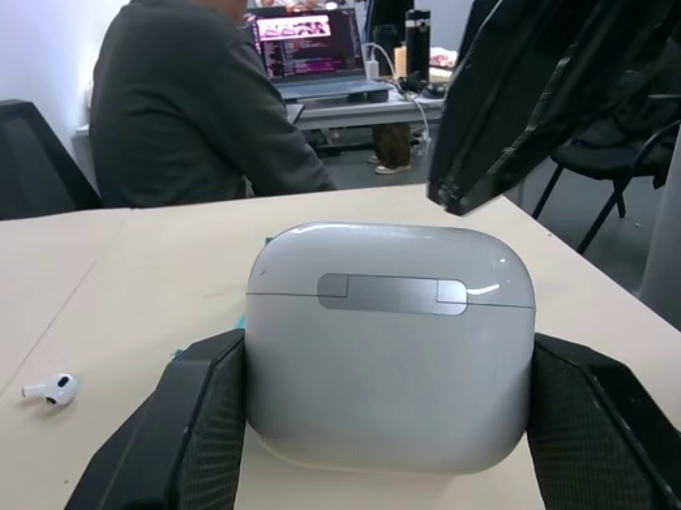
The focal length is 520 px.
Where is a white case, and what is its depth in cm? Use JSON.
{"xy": [390, 346], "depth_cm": 8.6}
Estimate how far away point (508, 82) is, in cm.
9.6
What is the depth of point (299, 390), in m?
0.088
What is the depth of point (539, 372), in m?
0.092
